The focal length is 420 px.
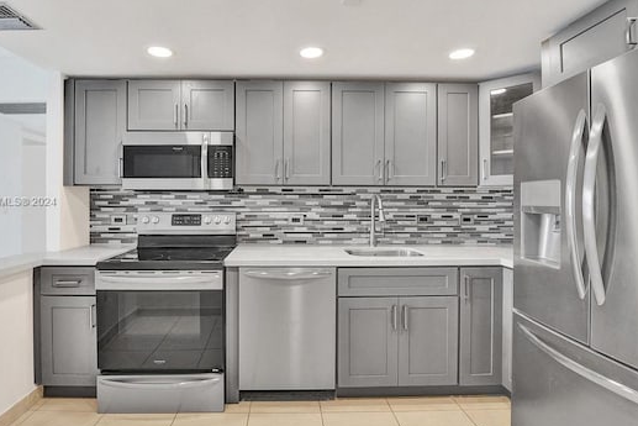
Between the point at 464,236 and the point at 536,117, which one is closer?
the point at 536,117

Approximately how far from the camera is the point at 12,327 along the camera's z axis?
227 cm

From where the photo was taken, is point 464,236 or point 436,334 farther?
point 464,236

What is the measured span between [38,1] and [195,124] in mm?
1219

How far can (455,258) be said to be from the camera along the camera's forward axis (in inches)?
106

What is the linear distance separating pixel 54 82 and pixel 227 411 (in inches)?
96.1

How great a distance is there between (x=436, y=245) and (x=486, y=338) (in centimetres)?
86

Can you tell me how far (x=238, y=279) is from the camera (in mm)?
2529

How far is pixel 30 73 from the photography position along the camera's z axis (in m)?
3.08

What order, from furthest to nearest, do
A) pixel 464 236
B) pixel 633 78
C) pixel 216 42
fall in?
1. pixel 464 236
2. pixel 216 42
3. pixel 633 78

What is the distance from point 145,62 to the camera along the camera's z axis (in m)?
2.58

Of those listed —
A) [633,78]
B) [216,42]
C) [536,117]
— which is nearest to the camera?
[633,78]

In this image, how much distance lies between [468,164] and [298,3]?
1.77m

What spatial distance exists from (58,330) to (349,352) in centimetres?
177

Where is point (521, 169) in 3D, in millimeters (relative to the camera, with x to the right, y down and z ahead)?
(936, -203, 2039)

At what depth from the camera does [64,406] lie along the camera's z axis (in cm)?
245

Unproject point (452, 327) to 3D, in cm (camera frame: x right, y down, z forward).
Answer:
(81, 70, 269)

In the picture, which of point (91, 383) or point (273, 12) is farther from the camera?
point (91, 383)

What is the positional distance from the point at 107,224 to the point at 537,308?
113 inches

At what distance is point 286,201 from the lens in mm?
3286

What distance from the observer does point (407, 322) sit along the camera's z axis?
2.64 m

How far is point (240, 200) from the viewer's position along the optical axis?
3.24m

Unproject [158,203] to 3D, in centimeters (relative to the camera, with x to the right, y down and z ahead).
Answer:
(-123, -8, 317)
